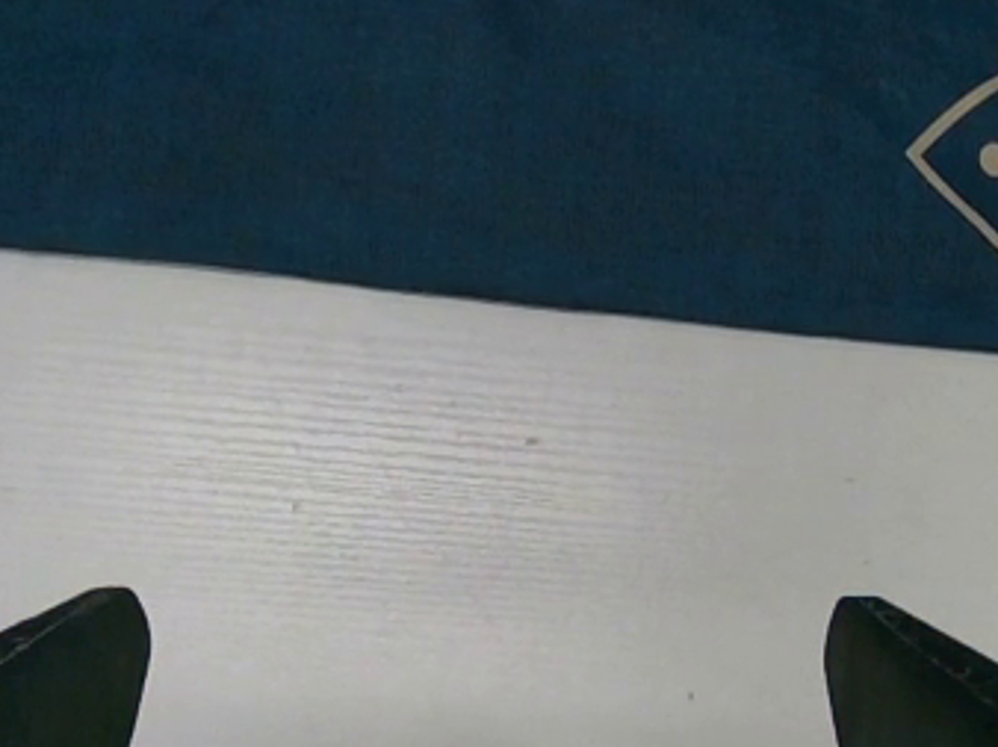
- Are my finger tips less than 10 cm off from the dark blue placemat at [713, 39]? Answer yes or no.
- no
